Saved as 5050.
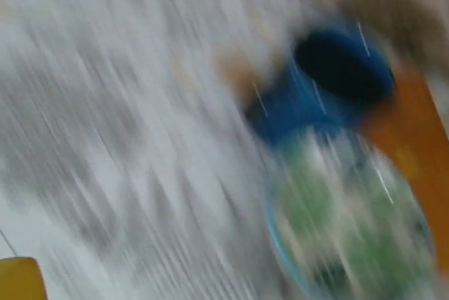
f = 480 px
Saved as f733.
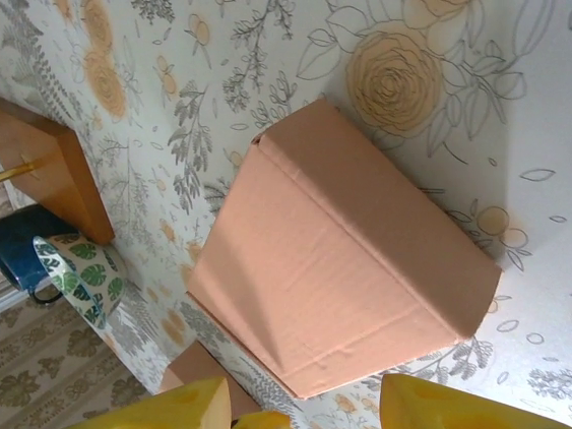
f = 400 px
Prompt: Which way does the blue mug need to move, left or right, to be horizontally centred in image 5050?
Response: left

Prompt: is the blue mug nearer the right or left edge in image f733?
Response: left

